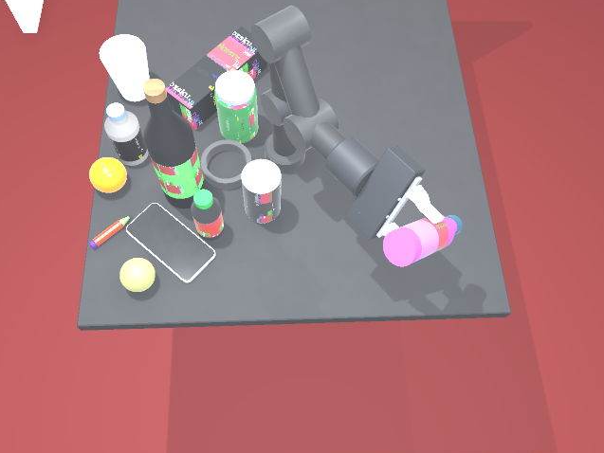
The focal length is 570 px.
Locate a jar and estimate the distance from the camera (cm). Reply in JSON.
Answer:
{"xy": [236, 106], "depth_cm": 99.5}

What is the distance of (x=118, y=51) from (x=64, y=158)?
948mm

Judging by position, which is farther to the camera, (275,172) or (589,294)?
(589,294)

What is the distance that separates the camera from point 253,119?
41.46 inches

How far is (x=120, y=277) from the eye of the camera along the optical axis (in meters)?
0.936

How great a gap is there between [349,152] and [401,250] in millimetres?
175

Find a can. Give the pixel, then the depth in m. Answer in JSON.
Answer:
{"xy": [262, 190], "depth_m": 0.924}

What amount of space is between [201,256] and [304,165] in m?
0.265

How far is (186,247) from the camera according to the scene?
99.9 centimetres

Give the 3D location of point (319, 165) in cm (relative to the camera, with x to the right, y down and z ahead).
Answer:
(3.3, -11.8, 109.0)

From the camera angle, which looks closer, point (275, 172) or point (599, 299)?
point (275, 172)

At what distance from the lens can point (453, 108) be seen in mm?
1159

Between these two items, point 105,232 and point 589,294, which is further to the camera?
point 589,294

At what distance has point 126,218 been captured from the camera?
1015 mm

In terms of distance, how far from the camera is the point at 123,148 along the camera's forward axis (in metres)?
1.017

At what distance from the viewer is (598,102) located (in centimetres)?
210.7

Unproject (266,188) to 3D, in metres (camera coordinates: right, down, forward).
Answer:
(-0.057, -0.063, 0.926)

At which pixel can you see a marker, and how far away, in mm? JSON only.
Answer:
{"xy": [108, 232], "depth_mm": 998}

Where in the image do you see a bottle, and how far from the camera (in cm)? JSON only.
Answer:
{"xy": [419, 240], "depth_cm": 72.8}

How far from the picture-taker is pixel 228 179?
1.041 metres

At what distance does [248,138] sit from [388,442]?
971 mm
